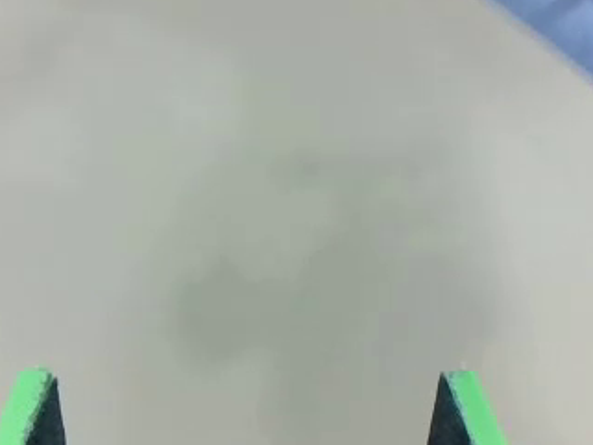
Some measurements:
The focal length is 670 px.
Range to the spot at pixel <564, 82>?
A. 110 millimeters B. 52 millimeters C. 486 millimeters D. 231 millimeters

C

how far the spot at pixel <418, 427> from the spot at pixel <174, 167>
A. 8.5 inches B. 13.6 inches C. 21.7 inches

A

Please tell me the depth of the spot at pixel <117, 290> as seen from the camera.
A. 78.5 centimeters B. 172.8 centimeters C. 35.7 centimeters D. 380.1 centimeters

C

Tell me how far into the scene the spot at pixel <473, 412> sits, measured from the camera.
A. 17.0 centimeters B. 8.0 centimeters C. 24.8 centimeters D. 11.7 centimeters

D

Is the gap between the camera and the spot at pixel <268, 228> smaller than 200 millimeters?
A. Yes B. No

B

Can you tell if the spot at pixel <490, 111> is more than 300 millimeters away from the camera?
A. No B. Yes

B

